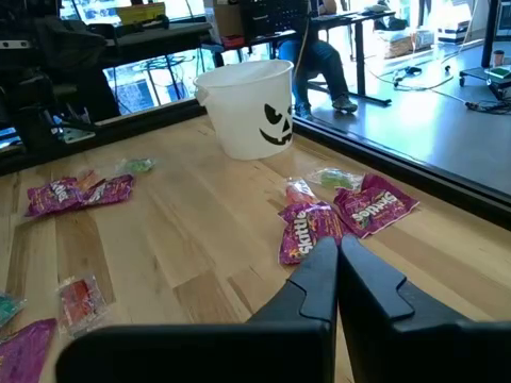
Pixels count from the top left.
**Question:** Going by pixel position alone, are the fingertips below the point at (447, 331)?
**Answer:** No.

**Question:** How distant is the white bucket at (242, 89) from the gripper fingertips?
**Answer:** approx 38.4 centimeters

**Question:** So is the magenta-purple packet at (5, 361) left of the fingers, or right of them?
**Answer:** The magenta-purple packet at (5, 361)? left.

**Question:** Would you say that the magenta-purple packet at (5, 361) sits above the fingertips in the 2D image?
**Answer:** No.

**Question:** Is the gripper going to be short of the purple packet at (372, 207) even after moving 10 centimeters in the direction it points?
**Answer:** yes

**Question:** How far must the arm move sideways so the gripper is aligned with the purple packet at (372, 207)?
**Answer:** Roughly 5.9 centimeters to the right for the purple packet at (372, 207).

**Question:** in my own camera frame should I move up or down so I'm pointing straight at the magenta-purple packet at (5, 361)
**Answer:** Down, as the camera sees it.

